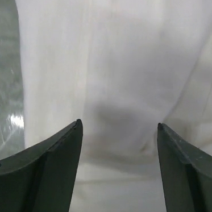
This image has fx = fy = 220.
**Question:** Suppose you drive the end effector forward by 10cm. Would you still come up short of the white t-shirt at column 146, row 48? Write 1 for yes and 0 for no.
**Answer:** 0

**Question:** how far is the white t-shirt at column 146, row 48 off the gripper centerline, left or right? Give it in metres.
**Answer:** 0.020 right

